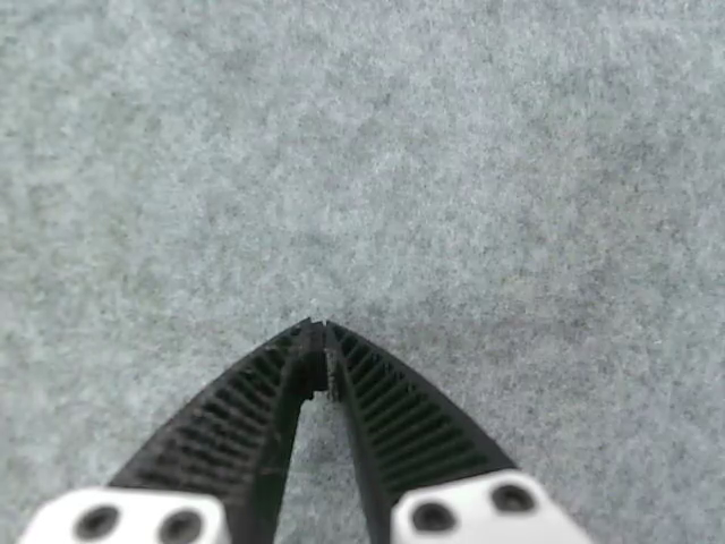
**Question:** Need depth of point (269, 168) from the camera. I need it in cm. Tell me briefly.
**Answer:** The camera is 13.6 centimeters from point (269, 168).

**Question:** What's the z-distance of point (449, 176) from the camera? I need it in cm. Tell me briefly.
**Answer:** Looks like 14.2 centimeters.

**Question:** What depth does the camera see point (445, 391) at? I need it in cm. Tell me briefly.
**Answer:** Roughly 13.9 centimeters from the viewpoint.

